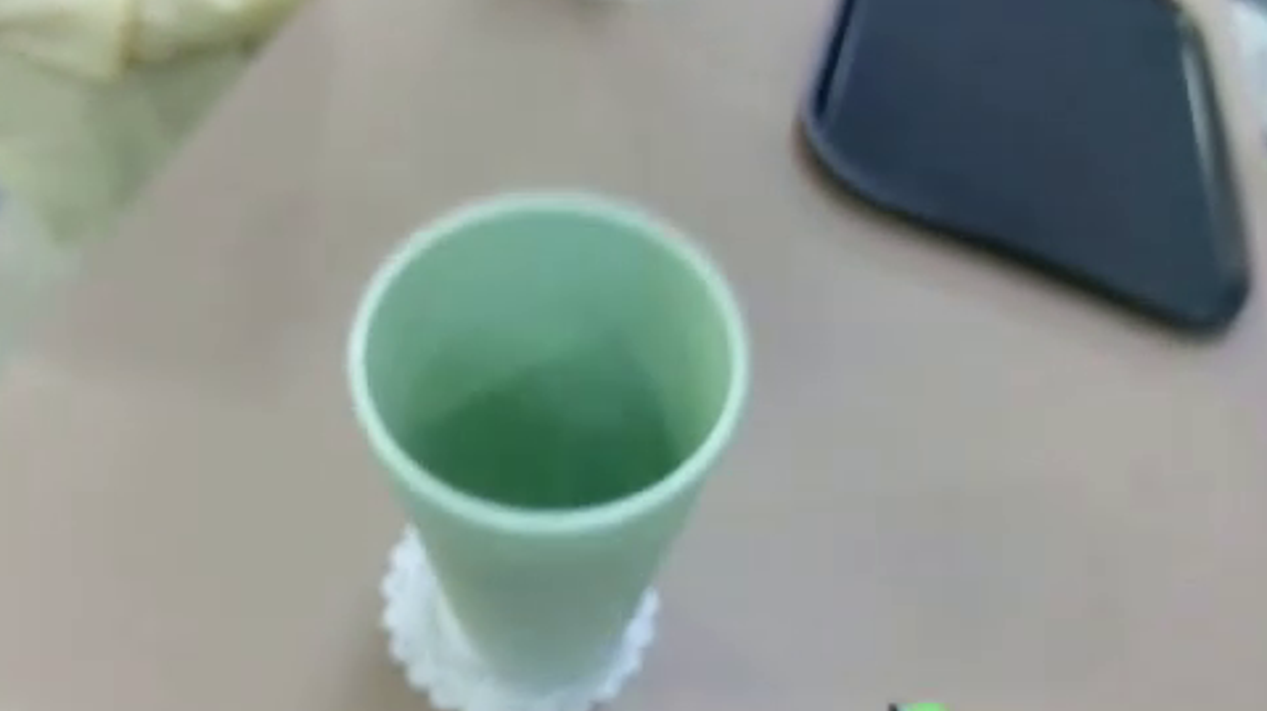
The green cup width, in m?

0.083

So how far away from us is the green cup in this picture, in m?

0.272

How far is the white lacy coaster at [440, 664] away from the green cup at [546, 347], in m?

0.131

